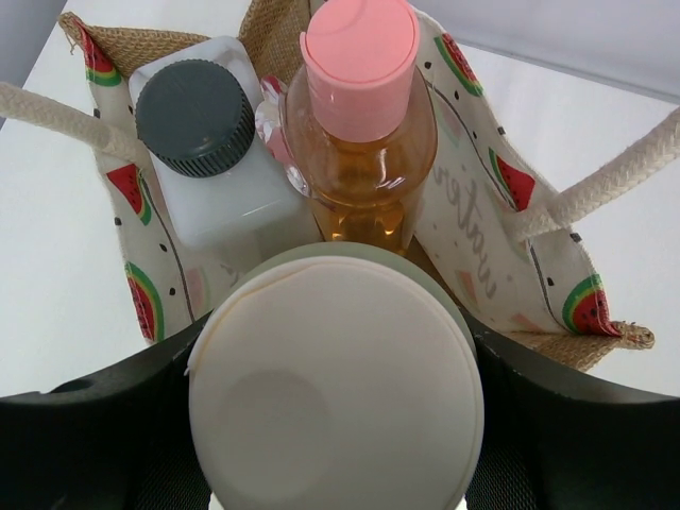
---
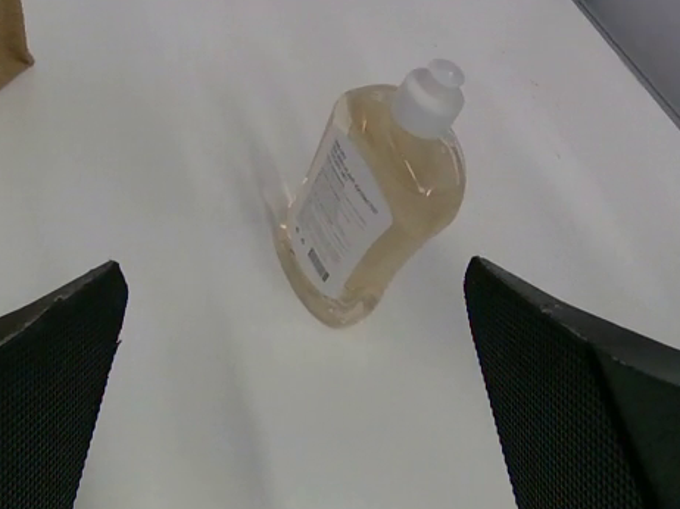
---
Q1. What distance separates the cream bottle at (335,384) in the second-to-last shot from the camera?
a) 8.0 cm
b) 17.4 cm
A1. a

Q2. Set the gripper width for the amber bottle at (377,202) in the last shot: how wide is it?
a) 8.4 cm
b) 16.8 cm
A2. a

